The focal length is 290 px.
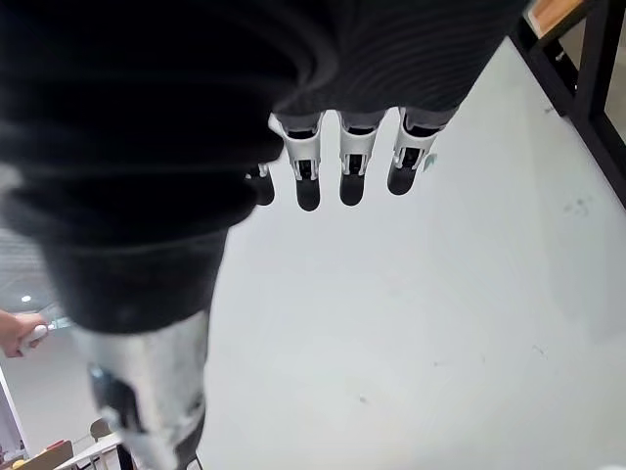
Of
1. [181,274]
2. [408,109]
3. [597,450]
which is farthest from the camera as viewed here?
[597,450]

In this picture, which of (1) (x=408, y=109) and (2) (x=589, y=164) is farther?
(2) (x=589, y=164)

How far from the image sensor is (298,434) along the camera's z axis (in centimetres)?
62.7

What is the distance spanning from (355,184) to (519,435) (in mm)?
664

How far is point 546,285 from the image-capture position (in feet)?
1.918

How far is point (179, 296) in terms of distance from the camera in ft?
0.207

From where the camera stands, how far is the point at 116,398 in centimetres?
6.8

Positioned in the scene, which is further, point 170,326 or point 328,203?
point 328,203

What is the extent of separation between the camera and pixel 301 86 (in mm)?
61

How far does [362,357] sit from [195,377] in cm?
60.6

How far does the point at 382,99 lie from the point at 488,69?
799 millimetres

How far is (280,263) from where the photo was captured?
2.263 ft

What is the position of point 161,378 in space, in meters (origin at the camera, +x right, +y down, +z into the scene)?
(-0.033, 0.031, 0.069)

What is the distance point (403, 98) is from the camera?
7.8cm

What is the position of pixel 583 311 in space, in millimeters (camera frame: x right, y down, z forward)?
(542, 127, 569)

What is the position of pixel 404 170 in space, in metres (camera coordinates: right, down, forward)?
(0.053, -0.040, 0.158)

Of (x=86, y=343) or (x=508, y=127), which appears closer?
(x=86, y=343)

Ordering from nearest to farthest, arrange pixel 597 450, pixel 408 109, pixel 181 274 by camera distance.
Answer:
pixel 181 274 → pixel 408 109 → pixel 597 450

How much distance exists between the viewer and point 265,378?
2.147 ft

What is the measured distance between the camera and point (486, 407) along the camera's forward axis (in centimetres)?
57.5

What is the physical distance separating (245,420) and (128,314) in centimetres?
69.9

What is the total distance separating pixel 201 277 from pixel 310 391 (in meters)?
0.648

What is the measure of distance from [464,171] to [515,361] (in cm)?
40.0
